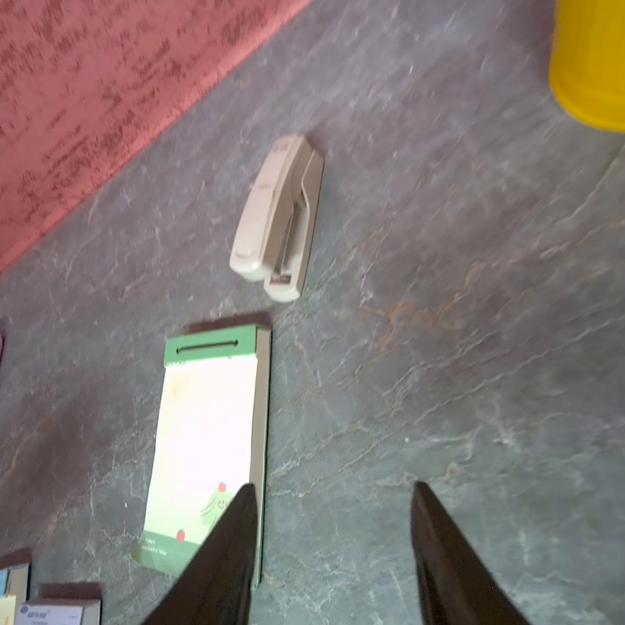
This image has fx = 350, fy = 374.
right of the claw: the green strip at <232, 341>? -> No
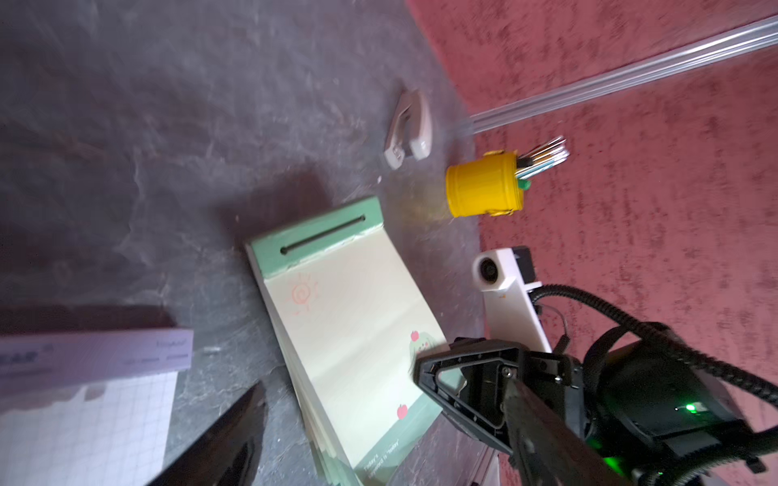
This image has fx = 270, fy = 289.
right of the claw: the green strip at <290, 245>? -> No
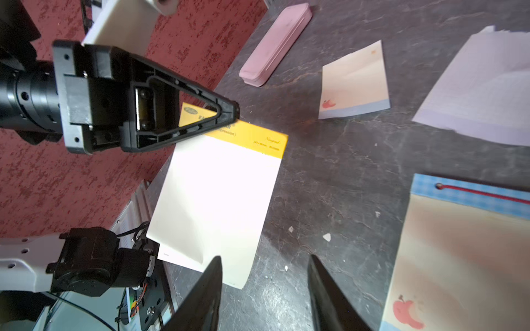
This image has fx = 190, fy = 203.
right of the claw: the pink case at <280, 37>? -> Yes
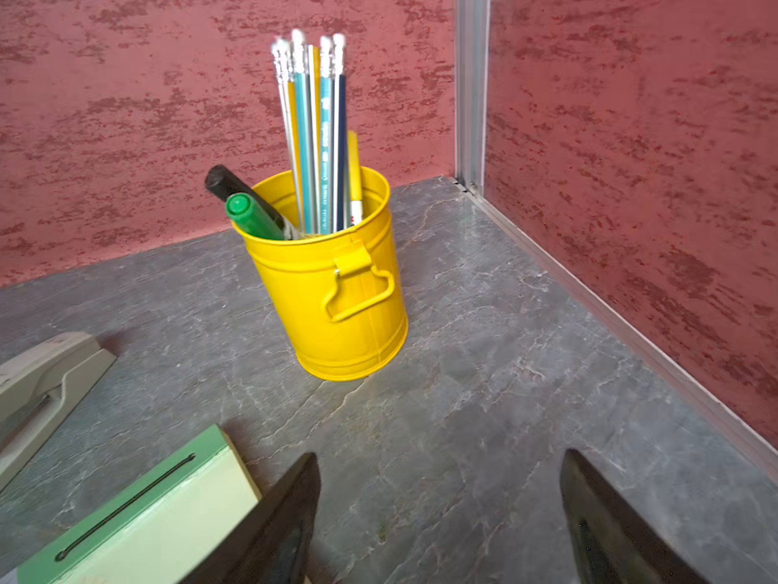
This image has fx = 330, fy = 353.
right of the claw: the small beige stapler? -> No
